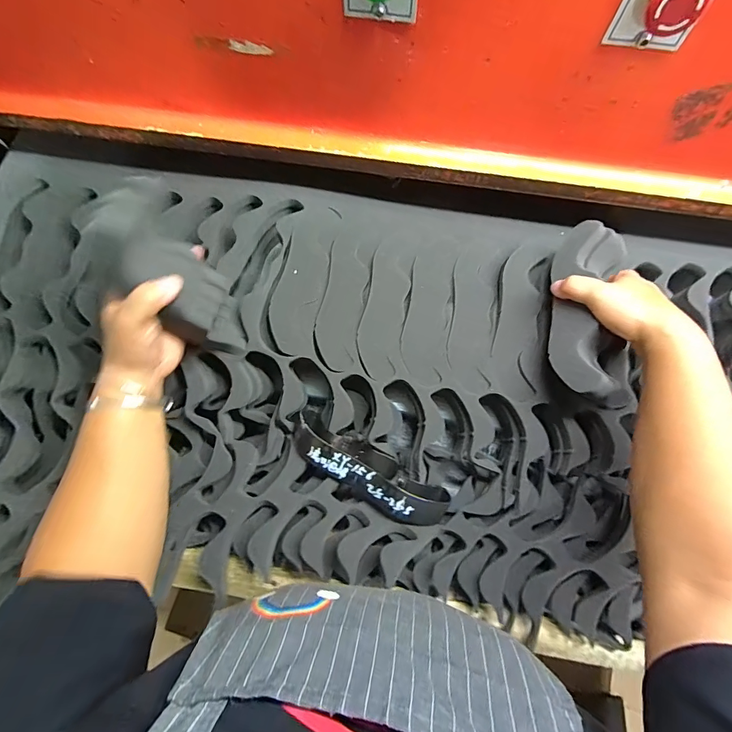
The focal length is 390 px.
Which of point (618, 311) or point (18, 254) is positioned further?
point (18, 254)

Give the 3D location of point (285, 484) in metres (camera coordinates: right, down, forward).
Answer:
(-0.090, 0.134, 0.437)

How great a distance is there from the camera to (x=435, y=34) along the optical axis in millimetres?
334

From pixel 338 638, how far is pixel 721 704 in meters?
0.210

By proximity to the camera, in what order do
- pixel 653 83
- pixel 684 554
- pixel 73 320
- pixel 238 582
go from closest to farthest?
1. pixel 684 554
2. pixel 653 83
3. pixel 238 582
4. pixel 73 320

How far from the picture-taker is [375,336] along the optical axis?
0.457m

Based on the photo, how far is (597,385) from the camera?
1.203 ft

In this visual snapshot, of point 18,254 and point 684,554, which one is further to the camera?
point 18,254

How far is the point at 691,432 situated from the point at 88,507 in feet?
1.620

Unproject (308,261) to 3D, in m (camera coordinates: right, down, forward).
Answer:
(-0.069, -0.125, 0.465)

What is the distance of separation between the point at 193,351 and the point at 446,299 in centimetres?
30.6

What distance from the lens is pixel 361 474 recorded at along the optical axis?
42.0 cm

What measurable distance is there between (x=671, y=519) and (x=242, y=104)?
1.842 ft

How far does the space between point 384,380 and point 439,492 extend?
0.461ft

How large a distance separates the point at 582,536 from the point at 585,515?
2.2 cm

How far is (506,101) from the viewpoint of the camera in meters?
0.379

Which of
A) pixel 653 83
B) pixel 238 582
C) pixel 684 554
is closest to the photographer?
pixel 684 554

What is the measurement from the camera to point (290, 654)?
0.233m

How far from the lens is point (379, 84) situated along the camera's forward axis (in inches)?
15.24

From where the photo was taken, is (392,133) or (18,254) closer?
(392,133)

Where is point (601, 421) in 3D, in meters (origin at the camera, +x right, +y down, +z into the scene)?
(0.270, 0.063, 0.445)

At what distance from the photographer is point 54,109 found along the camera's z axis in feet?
1.497

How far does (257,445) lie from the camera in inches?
18.04
